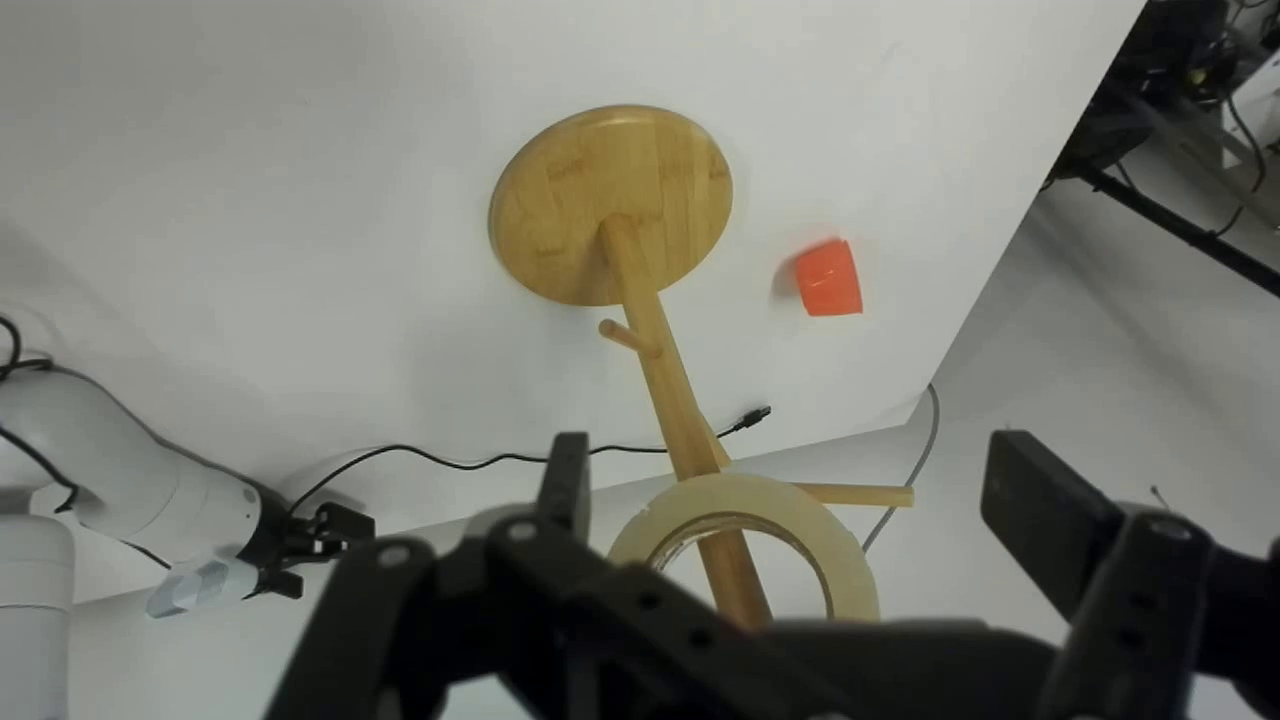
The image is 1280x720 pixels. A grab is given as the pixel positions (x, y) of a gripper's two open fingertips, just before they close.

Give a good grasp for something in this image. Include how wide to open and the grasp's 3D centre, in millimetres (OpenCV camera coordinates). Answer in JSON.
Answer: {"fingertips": [[785, 299], [863, 263]], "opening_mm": 66, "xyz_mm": [143, -63, 576]}

